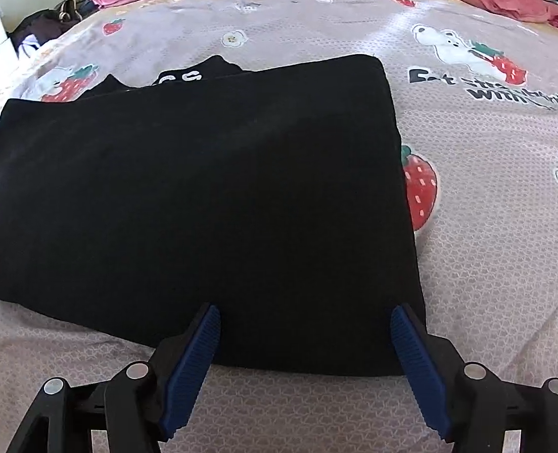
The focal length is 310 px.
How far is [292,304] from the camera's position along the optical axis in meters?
0.12

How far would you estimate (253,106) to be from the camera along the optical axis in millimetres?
200

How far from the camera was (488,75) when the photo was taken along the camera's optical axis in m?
0.25

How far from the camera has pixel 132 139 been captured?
0.20m

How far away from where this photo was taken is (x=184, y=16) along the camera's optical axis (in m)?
0.43

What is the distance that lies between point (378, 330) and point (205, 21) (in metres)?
0.49

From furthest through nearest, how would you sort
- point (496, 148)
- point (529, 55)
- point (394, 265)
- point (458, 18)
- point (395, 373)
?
point (458, 18) → point (529, 55) → point (496, 148) → point (394, 265) → point (395, 373)

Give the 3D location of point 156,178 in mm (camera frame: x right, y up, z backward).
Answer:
(-72, 28, -170)

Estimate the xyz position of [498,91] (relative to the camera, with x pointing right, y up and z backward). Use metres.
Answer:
(0.213, 0.136, -0.228)

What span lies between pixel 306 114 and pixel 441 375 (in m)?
0.17

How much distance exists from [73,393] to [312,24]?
1.422ft

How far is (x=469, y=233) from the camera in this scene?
0.15 meters

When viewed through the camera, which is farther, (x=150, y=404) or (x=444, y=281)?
(x=444, y=281)

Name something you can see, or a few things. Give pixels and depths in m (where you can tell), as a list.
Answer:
- layer bearing white lettering [185, 77]
- strawberry-print bedsheet [535, 212]: 0.148 m
- black garment [186, 198]: 0.159 m

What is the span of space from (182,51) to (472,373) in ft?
1.34

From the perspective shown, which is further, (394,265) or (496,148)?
(496,148)

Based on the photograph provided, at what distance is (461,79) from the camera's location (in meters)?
0.24

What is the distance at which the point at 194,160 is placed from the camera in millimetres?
174
